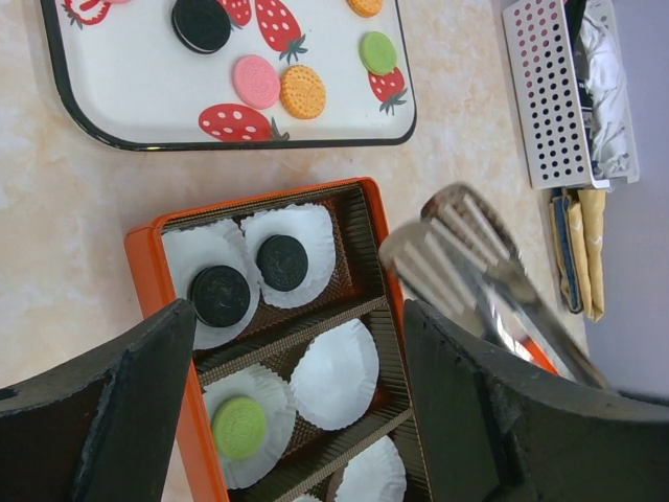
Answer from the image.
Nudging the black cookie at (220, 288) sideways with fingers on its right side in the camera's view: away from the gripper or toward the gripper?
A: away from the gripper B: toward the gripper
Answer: A
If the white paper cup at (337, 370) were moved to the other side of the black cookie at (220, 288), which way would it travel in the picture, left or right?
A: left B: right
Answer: A
